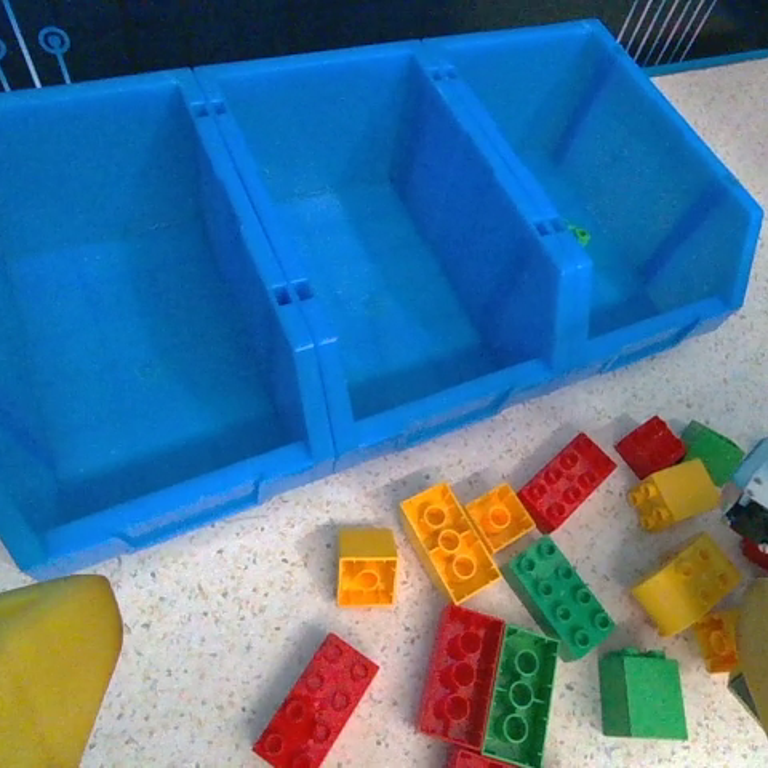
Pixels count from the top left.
Answer false or true: the yellow lego at pixel (453, 552) is to the left of the red lego at pixel (304, 728).
false
If the camera were centred on the yellow lego at pixel (453, 552) and should pan to centre the red lego at pixel (304, 728), which pan direction would be an error, left or right?
right
